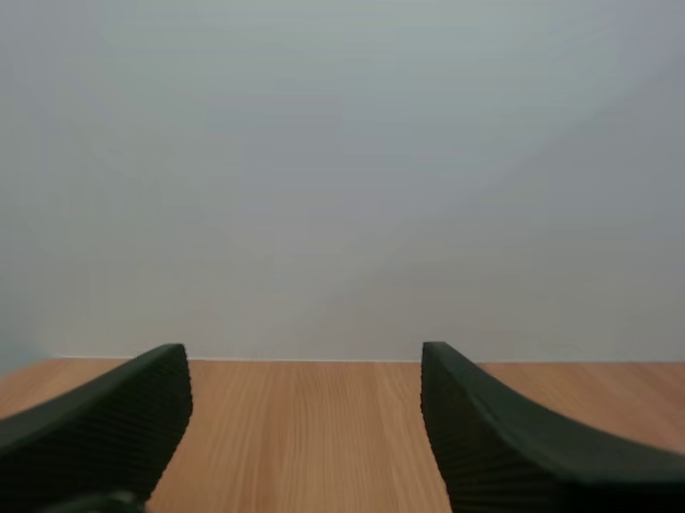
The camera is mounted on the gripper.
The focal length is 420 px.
depth reading for the spot at pixel 195,299 - 0.490 m
the spot at pixel 425,255 depth estimate - 0.486 m
the spot at pixel 81,309 camera range - 0.488 m
